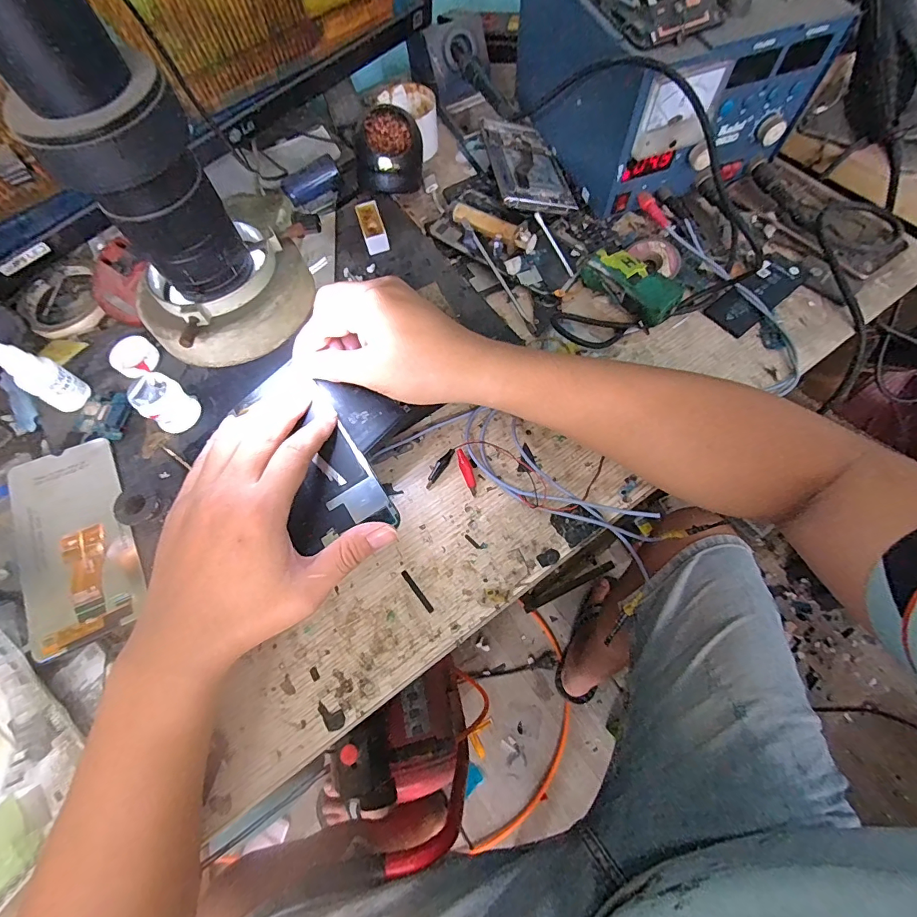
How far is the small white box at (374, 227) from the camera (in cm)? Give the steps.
Endpoints: (364, 201), (381, 253)
Real size ~ 5.3 cm
Apparent size = sqrt((381 - 364)**2 + (253 - 201)**2) = 55 px
Focal length ~ 450 px
Depth = focal length * real size / apparent size = 450 * 5.3 / 55 = 43.4 cm
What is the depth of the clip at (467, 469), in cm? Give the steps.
Endpoints: (457, 449), (475, 494)
Real size ~ 3.9 cm
Apparent size = sqrt((475 - 457)**2 + (494 - 449)**2) = 48 px
Depth = focal length * real size / apparent size = 450 * 3.9 / 48 = 36.6 cm
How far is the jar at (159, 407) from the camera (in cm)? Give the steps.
Endpoints: (134, 382), (196, 424)
Real size ~ 6.0 cm
Apparent size = sqrt((196 - 134)**2 + (424 - 382)**2) = 75 px
Depth = focal length * real size / apparent size = 450 * 6.0 / 75 = 36.0 cm
